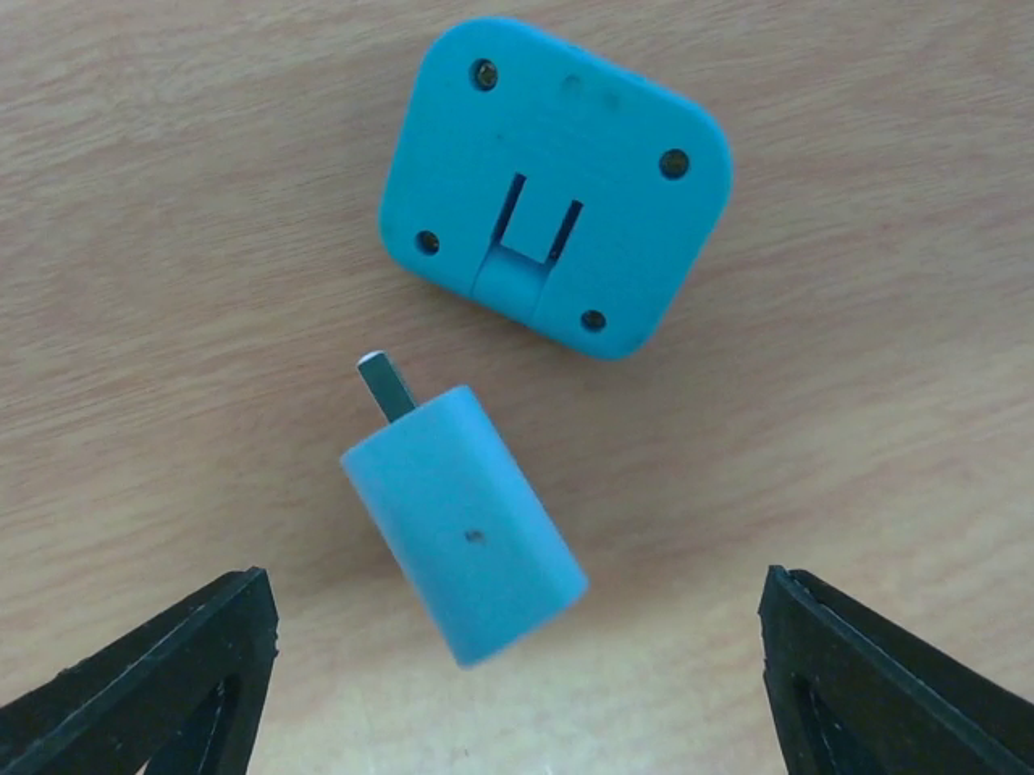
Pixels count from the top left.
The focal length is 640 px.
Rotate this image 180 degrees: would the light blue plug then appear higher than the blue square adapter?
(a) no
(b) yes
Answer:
b
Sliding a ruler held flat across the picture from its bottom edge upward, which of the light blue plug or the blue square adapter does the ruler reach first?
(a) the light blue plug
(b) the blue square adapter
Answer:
a
